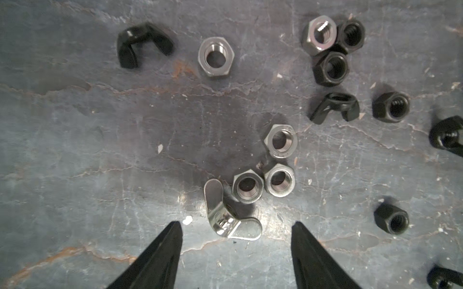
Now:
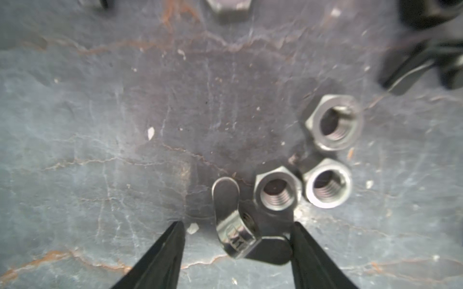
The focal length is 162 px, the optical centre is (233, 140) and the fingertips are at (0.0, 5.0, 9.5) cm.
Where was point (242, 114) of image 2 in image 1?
[224, 135]
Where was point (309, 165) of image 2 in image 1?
[268, 169]
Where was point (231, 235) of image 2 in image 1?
[218, 218]
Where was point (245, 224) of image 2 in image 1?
[228, 211]
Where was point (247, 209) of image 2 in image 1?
[228, 202]
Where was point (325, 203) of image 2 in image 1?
[279, 193]
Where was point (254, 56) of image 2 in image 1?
[232, 99]
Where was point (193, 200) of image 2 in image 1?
[189, 198]
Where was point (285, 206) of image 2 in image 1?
[254, 197]
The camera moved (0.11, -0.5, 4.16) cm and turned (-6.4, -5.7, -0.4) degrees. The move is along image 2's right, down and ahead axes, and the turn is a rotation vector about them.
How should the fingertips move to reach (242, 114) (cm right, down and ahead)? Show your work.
In image 1: (224, 135)
Lens distortion: small
Corrected for the turn = (224, 135) rotated by (6.4, 5.7, 0.4) degrees = (240, 117)
Disparity in y = 117 - 114 = 3 px, too small to triangulate
Estimated depth ≈ 8.4 cm
Right of the camera = (x - centre x) × depth / focal length = (242 - 233) × 8.4 / 162 = 0.5 cm
Down from the camera = (y - centre y) × depth / focal length = (114 - 140) × 8.4 / 162 = -1.3 cm
Offset = (right, down, depth) - fingertips = (0.5, -1.3, 8.4) - (0.0, 5.0, 9.5) = (0.5, -6.3, -1.1) cm
Would the fingertips close on that exact spot? no
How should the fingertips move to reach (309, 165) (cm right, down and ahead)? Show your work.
In image 1: (268, 169)
Lens distortion: small
Corrected for the turn = (268, 169) rotated by (6.4, 5.7, 0.4) degrees = (285, 151)
Disparity in x = 285 - 309 = -24 px
Pixels from centre = 285 - 233 = 52 px
Depth = (focal length × move right - pixels from centre × move ahead) / disparity = (162 × 0.11 - 52 × 4.16) / (-24) = (17.82 - 216.32) / (-24) = -198.5 / (-24) = 8.3 cm
Right of the camera = (x - centre x) × depth / focal length = (309 - 233) × 8.3 / 162 = 3.9 cm
Down from the camera = (y - centre y) × depth / focal length = (165 - 140) × 8.3 / 162 = 1.3 cm
Offset = (right, down, depth) - fingertips = (3.9, 1.3, 8.3) - (0.0, 5.0, 9.5) = (3.9, -3.7, -1.2) cm
Would the fingertips close on that exact spot? no
